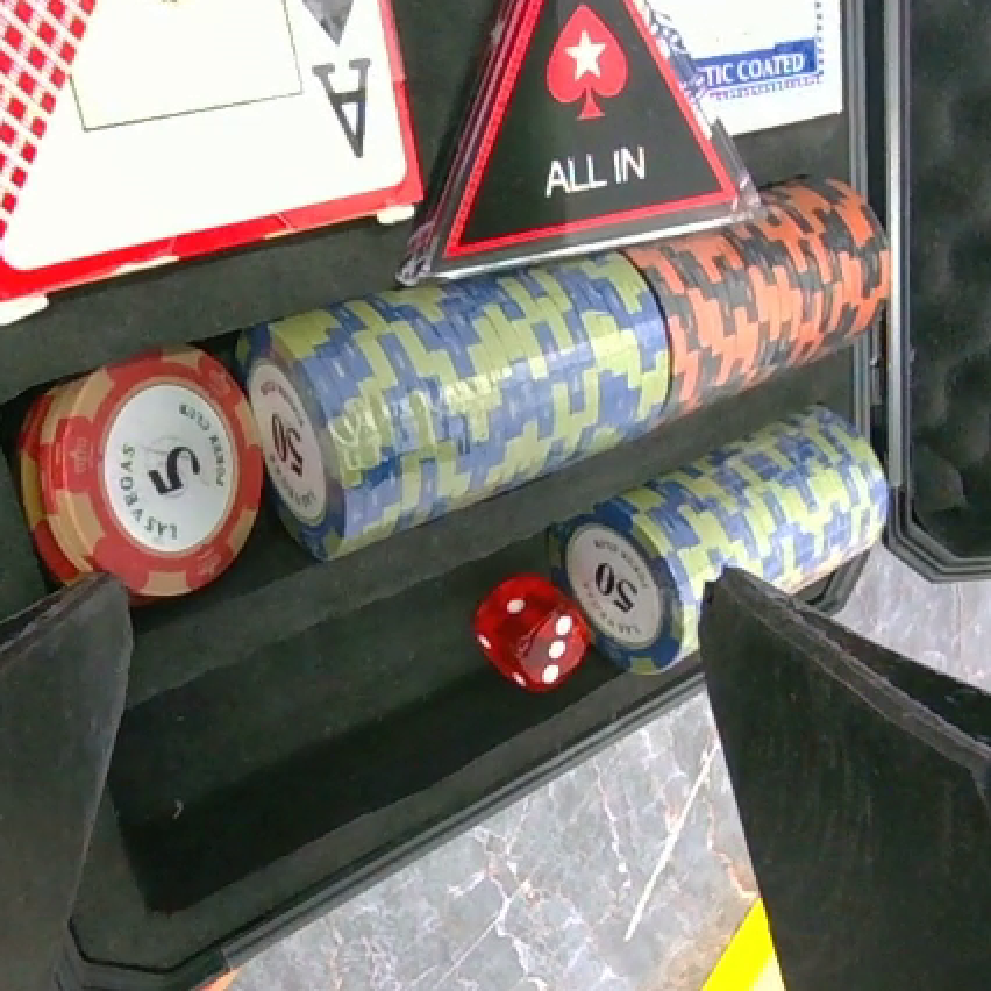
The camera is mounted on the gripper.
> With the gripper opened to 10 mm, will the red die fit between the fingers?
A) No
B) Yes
A
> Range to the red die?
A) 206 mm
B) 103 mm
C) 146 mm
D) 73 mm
A
